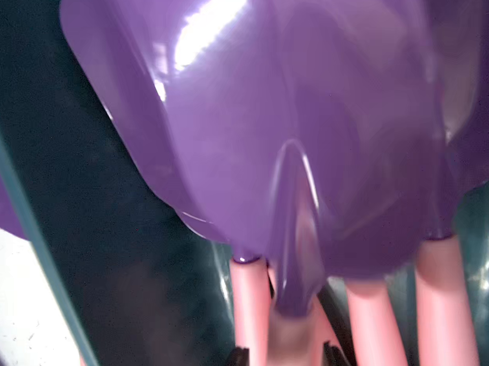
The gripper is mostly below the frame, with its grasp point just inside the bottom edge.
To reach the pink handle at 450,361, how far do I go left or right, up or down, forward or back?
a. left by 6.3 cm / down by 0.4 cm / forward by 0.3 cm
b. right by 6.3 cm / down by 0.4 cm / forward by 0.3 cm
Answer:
b
